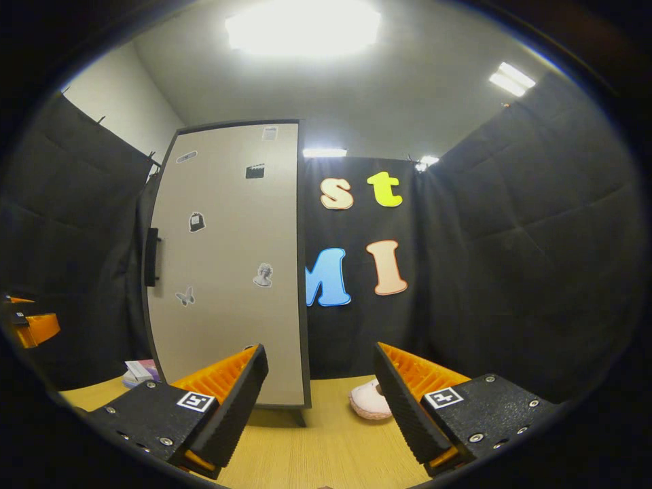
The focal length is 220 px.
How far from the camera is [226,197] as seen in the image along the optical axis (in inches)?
16.64

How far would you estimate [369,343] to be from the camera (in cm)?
94.8

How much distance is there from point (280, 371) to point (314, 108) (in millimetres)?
2524

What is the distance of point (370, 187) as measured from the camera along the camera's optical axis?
1201mm

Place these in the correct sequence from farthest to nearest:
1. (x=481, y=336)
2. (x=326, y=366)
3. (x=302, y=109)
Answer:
(x=302, y=109) > (x=326, y=366) > (x=481, y=336)

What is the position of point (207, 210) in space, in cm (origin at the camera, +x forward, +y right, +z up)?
(41.4, -25.4, 8.6)

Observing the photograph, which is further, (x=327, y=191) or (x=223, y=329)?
(x=327, y=191)

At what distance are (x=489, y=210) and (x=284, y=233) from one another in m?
0.686

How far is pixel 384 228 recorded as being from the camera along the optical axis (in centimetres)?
112.6

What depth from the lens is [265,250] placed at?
0.410 m

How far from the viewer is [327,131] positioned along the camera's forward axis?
2.306 meters

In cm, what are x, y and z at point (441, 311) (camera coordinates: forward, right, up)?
(74.1, 46.5, -29.8)

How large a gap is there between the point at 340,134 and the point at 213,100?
1.582 metres

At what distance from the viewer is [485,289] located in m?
0.577

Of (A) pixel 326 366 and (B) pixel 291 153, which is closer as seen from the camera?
(B) pixel 291 153

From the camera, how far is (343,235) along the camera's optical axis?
1.130m

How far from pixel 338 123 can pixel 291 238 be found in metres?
2.364

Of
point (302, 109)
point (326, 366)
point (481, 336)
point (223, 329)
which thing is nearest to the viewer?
point (223, 329)

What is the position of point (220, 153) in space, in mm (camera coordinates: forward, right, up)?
(444, -255, 254)

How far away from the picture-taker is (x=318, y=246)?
111.4 cm

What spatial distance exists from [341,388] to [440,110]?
113.63 inches

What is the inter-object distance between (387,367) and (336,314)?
3.056 feet
